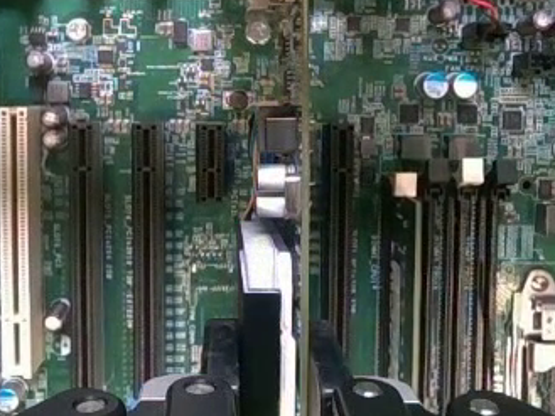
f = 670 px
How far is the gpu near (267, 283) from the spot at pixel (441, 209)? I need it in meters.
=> Straight line: 0.088 m.
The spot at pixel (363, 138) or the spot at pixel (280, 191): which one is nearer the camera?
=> The spot at pixel (280, 191) is in front.
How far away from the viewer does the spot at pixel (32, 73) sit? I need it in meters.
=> It's about 0.206 m away.
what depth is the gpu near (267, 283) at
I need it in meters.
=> Approximately 0.153 m.
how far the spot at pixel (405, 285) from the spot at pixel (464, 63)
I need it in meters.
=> About 0.075 m.
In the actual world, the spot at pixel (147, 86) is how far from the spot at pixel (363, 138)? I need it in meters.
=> Roughly 0.072 m in a straight line.
